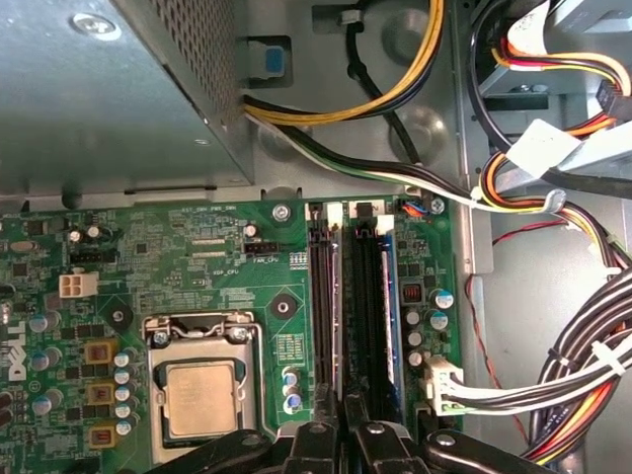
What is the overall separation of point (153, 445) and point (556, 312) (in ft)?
0.67

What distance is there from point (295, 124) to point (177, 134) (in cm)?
6.5

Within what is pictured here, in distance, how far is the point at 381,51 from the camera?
0.20 meters

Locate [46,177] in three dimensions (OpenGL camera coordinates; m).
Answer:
(-0.106, 0.023, -0.157)

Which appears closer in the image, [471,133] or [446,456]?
[446,456]

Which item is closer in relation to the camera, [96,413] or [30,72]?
[30,72]

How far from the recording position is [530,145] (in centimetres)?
11.8

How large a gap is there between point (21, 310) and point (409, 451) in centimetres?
17.9

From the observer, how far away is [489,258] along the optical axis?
193mm

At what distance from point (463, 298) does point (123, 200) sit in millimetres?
170

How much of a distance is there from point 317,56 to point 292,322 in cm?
13.1

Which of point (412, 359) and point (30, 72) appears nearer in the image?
point (30, 72)

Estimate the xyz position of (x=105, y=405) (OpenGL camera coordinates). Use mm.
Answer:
(-93, -75, -176)

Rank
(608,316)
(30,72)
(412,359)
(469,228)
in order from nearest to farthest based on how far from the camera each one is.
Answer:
(30,72) < (608,316) < (412,359) < (469,228)

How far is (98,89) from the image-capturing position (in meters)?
0.08

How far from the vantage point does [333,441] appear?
9.4 centimetres

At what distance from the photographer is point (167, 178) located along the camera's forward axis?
0.557 ft

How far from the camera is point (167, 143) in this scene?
0.393 feet

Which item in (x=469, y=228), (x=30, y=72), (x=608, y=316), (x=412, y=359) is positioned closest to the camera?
(x=30, y=72)

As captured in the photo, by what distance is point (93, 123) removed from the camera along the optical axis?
0.325ft

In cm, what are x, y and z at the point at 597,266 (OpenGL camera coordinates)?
(14.6, -1.5, -20.6)

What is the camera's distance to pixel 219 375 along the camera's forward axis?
0.578 ft

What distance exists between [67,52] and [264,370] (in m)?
0.15
